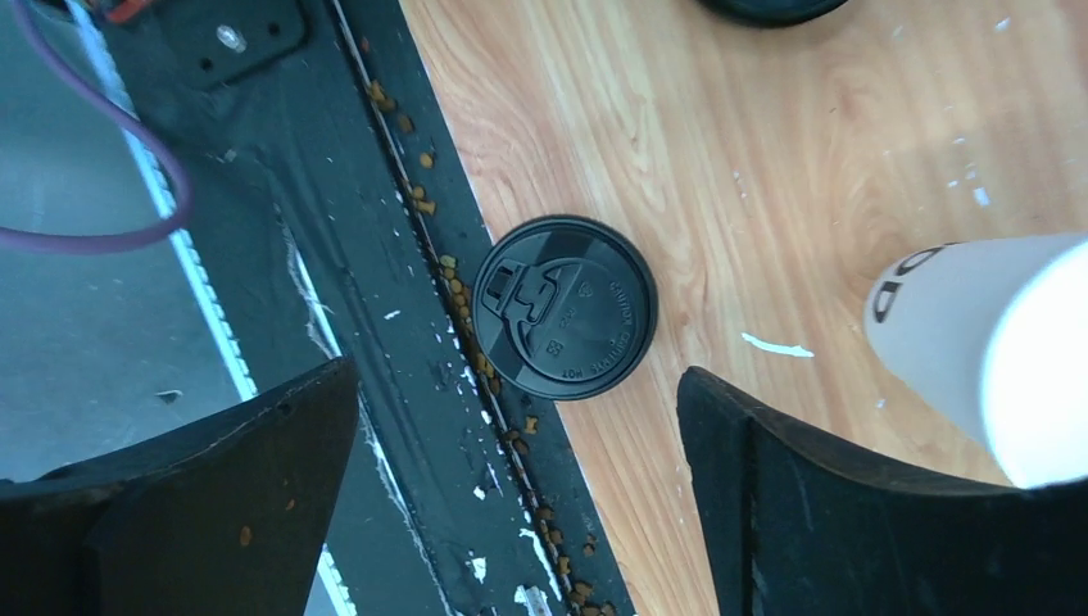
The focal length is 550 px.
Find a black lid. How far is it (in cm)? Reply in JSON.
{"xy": [565, 291], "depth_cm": 25.6}
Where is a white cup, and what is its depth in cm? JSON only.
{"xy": [977, 307], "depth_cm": 15.9}
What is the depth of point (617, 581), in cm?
30.0
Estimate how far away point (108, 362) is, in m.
0.308
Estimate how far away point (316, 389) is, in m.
0.121
